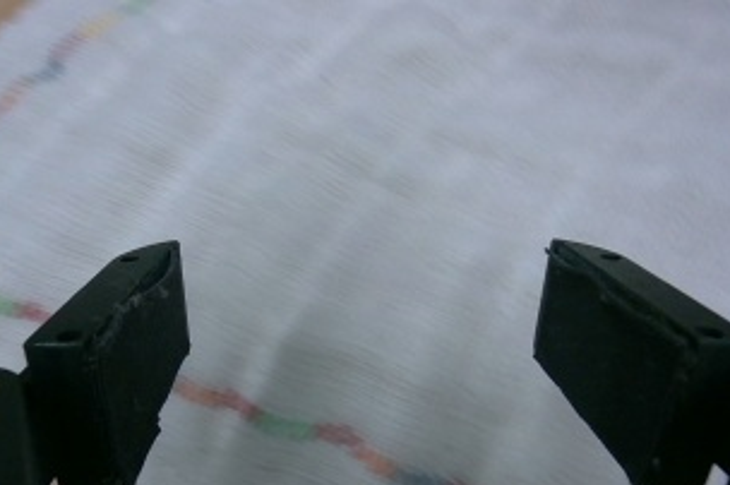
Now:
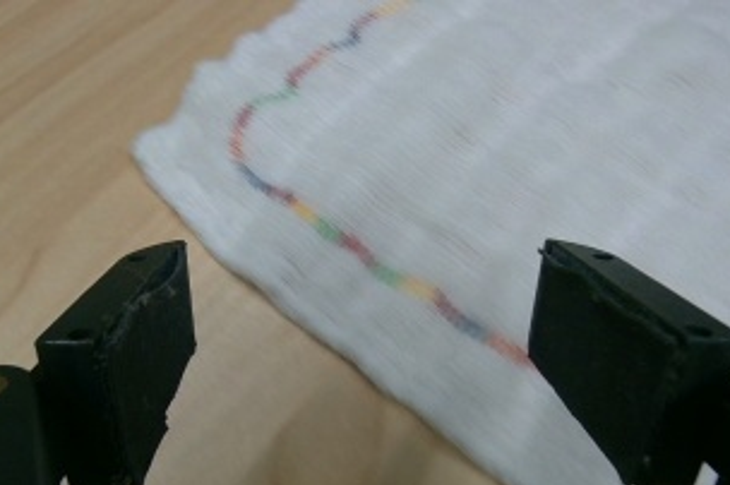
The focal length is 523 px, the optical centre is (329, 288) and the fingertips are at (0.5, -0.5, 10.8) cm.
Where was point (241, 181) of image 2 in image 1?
out of view
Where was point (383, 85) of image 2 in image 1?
[74, 122]
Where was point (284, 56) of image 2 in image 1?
out of view
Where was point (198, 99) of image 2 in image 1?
out of view
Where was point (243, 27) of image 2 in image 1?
out of view
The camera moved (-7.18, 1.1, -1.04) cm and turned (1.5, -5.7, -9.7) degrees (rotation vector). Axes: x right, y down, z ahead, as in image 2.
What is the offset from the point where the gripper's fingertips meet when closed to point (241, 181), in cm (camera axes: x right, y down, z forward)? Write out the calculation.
Match in image 1: out of view, so can't triangulate
Depth by eye ≈ 16.9 cm
Right of the camera = (x - centre x) × depth / focal length = (241 - 329) × 16.9 / 523 = -2.8 cm
Down from the camera = (y - centre y) × depth / focal length = (181 - 288) × 16.9 / 523 = -3.5 cm
From the fingertips = (right, down, depth) - fingertips = (-2.8, -3.5, 16.9) - (0.5, -0.5, 10.8) = (-3.3, -3.0, 6.1) cm
Between the fingers? no
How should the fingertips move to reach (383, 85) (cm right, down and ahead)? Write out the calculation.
Match in image 1: (74, 122)
Lens distortion: small
With the camera's turn undone = (74, 122) rotated by (-1.5, 5.7, 9.7) degrees = (166, 109)
Disparity in x = 166 - 383 = -217 px
Pixels from centre = 166 - 329 = -163 px
Depth = (focal length × move right - pixels from centre × move ahead) / disparity = (523 × (-7.18) - (-163) × (-1.04)) / (-217) = (-3755.14 - 169.52) / (-217) = -3924.66 / (-217) = 18.1 cm
Right of the camera = (x - centre x) × depth / focal length = (383 - 329) × 18.1 / 523 = 1.9 cm
Down from the camera = (y - centre y) × depth / focal length = (85 - 288) × 18.1 / 523 = -7.0 cm
From the fingertips = (right, down, depth) - fingertips = (1.9, -7.0, 18.1) - (0.5, -0.5, 10.8) = (1.4, -6.5, 7.3) cm
Between the fingers? no
